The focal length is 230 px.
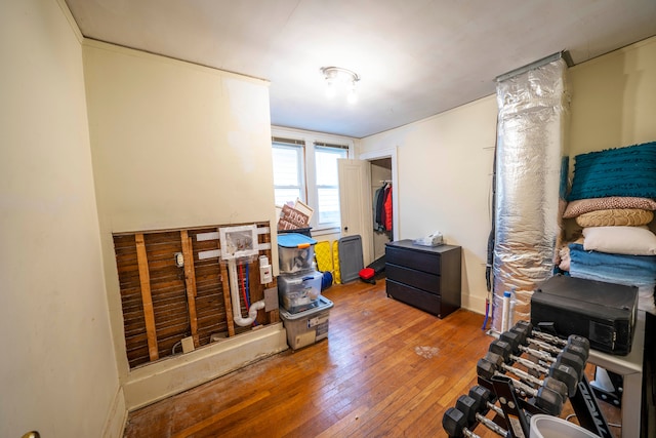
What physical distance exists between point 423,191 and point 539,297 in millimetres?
2243

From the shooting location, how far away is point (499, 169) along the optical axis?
2076 mm

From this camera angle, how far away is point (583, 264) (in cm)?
160

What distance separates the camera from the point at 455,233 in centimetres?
287

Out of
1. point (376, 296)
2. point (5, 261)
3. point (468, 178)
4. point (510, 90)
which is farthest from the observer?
point (376, 296)

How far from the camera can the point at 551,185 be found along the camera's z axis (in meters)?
1.78

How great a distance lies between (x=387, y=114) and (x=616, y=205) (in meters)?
2.22

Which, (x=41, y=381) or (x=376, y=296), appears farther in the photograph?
(x=376, y=296)

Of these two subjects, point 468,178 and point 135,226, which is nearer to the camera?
point 135,226

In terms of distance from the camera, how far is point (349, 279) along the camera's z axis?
3.85 meters

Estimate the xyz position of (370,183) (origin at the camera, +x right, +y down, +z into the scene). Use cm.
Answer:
(80, -68, 425)

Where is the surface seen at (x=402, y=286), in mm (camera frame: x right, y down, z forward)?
(977, 890, 2973)

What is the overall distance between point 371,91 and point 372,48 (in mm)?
696

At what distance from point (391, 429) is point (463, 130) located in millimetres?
2934

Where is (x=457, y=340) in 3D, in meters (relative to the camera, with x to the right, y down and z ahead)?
(1.25, 1.17, 2.18)

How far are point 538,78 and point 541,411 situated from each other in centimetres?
232

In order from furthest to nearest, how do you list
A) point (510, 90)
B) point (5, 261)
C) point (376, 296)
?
point (376, 296)
point (510, 90)
point (5, 261)

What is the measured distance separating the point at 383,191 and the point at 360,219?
0.67 m

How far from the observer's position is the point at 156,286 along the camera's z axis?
166cm

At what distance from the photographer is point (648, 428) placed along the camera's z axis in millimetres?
829

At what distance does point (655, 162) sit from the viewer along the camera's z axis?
58.6 inches

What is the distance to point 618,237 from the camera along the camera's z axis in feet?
4.81
